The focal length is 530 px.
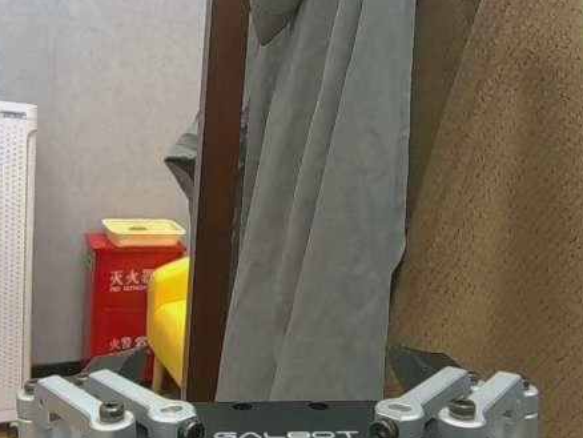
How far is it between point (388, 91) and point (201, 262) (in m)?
0.292

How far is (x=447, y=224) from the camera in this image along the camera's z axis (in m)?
0.329

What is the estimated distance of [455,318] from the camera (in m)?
0.323

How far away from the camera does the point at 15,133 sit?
53.22 inches

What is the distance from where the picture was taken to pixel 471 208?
0.326 metres

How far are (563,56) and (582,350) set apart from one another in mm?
165

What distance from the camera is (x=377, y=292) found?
0.307 m

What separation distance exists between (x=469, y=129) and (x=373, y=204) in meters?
0.078

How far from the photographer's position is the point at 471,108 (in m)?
0.329

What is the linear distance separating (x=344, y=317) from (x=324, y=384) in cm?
4.2

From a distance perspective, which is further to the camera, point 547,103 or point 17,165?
point 17,165

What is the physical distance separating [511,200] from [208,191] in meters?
0.294

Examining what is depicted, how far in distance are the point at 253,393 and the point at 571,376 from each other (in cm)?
23.8

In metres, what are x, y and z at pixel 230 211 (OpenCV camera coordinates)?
(-0.061, -0.008, 0.522)

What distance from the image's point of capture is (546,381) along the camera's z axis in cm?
30.5

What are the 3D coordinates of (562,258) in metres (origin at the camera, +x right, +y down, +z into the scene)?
(0.153, 0.023, 0.310)

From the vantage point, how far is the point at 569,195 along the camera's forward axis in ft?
1.019

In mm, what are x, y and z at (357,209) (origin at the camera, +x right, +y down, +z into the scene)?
(38, -5, 311)

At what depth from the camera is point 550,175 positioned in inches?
12.35
